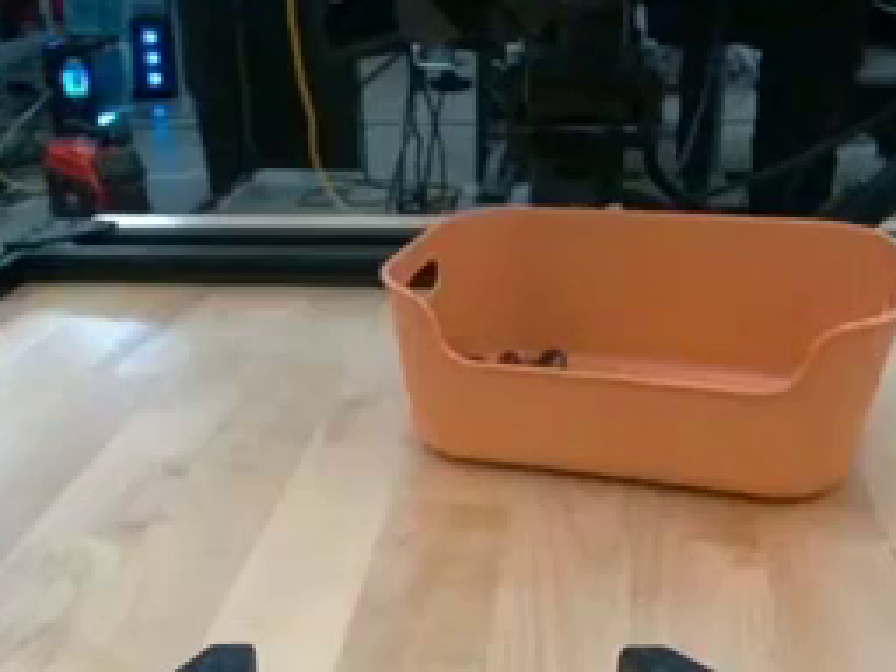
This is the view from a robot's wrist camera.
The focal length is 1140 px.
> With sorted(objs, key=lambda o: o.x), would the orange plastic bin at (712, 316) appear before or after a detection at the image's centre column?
after
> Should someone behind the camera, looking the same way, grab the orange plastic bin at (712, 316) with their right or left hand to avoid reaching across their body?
right
